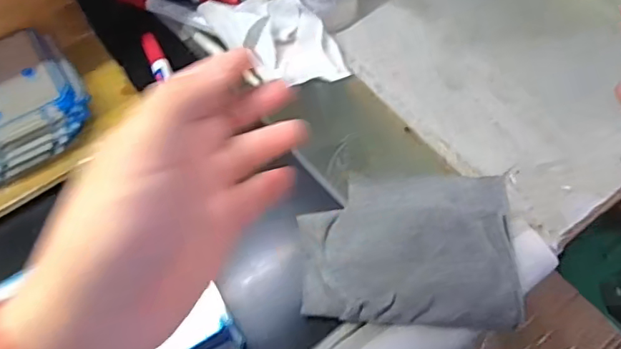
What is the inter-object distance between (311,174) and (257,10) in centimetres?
19.7

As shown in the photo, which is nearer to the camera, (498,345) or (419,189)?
(419,189)

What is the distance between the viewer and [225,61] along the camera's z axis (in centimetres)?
21.9

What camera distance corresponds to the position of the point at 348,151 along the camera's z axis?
1.581 ft

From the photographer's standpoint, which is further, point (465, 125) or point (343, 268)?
point (465, 125)

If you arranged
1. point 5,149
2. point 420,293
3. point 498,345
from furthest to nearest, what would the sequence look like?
point 498,345 > point 5,149 > point 420,293

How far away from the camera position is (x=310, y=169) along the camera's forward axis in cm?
46.9

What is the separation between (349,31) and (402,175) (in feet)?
0.569

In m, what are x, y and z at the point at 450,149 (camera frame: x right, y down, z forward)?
(0.126, -0.022, 0.475)

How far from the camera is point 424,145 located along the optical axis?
48.2 centimetres

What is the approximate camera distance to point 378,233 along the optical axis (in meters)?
0.425

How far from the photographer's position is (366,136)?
49.1 centimetres

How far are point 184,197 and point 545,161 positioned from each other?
0.354 metres

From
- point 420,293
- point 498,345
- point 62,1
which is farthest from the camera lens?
point 498,345

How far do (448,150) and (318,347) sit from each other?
0.208 meters

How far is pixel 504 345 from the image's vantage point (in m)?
1.037

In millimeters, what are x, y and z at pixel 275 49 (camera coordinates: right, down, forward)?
(-35, -124, 524)

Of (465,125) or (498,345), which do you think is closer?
(465,125)

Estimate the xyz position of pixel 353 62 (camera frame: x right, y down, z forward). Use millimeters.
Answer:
(43, -112, 529)

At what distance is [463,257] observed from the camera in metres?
0.407

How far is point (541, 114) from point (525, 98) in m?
0.023

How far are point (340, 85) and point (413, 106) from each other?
0.074 m

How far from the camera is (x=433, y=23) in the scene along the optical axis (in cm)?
54.2
